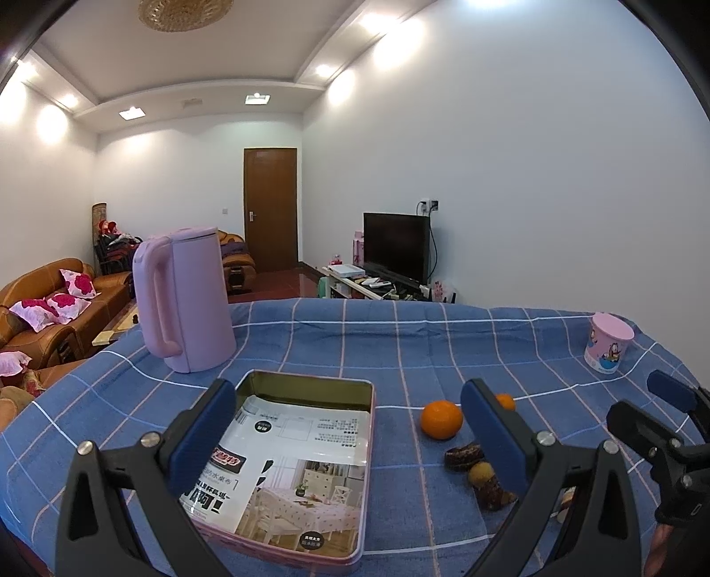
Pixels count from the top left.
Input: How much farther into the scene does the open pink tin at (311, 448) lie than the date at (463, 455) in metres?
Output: 0.04
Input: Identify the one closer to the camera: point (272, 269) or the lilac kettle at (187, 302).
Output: lilac kettle at (187, 302)
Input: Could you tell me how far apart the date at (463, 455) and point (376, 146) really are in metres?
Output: 2.46
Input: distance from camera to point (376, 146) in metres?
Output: 2.11
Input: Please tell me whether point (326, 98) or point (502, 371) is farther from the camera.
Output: point (326, 98)
